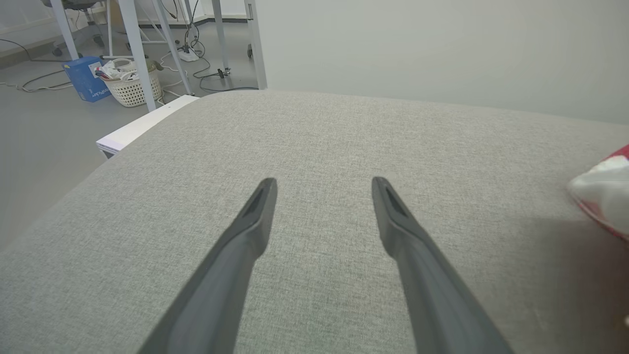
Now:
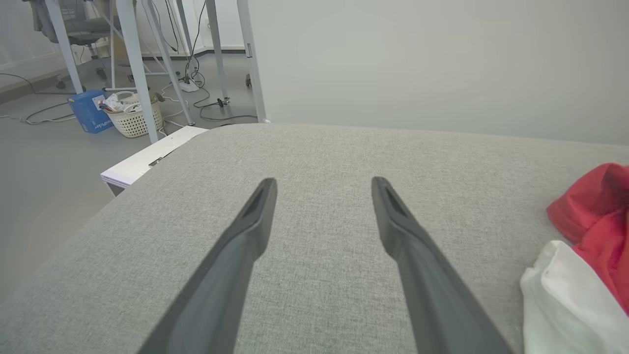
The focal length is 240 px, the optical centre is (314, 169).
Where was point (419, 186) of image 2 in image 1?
[432, 158]
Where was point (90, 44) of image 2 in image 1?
[86, 9]
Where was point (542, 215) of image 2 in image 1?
[565, 193]
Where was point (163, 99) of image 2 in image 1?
[161, 68]
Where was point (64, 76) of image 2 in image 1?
[60, 43]
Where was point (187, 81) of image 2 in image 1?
[187, 50]
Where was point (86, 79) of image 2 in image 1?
[83, 46]
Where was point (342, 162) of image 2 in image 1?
[347, 131]
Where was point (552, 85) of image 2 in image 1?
[575, 60]
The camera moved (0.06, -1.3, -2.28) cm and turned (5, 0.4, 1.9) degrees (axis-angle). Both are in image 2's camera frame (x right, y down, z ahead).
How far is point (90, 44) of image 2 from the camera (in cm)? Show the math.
Match in image 1: (86, 9)
Lens distortion: too large to triangulate
Depth ≈ 194.7 cm
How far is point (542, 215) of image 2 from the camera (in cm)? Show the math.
Match in image 1: (565, 193)
Lens distortion: too large to triangulate
Depth ≈ 22.7 cm
